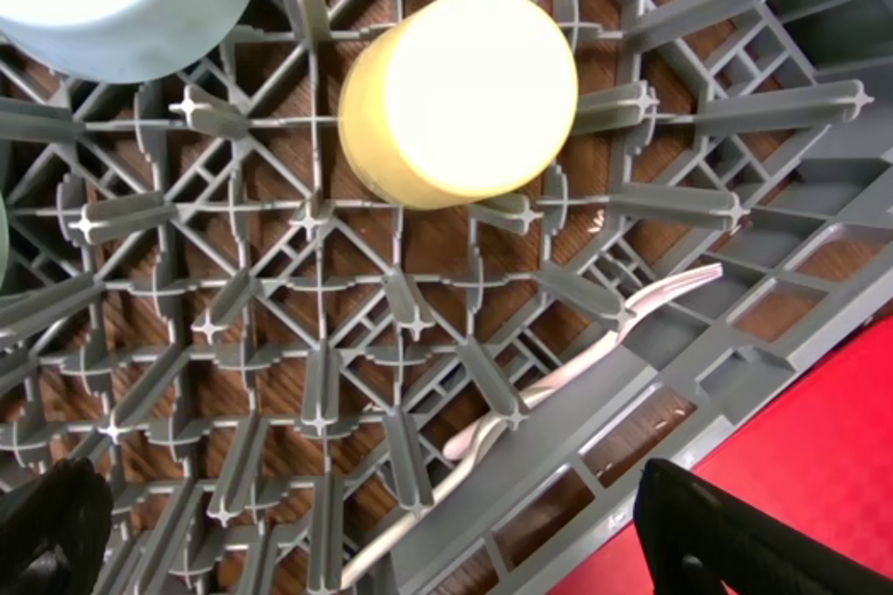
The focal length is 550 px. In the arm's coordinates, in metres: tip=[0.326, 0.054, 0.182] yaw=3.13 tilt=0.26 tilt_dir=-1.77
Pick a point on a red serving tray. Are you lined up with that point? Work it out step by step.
Red serving tray: pixel (817, 463)
Spot straight below the gripper: (351, 287)
Error right in the picture ≈ 0.269 m
Error up in the picture ≈ -0.105 m
Picture right, in the arm's axes = (cos(yaw), sin(yaw)) = (cos(3.13), sin(3.13)) = (-1.000, 0.012)
Picture up, in the arm's axes = (-sin(yaw), cos(yaw)) = (-0.012, -1.000)
Move = error right × picture right + error up × picture up = 0.269 × (-1.000, 0.012) + (-0.105) × (-0.012, -1.000) = (-0.268, 0.108) m
New position = tip + move = (0.326, 0.054) + (-0.268, 0.108) = (0.058, 0.162) m
Length of the move = √((-0.268)² + 0.108²) = 0.289 m
Lined up (within 0.02 m)? 0.289 ≥ 0.02, so no
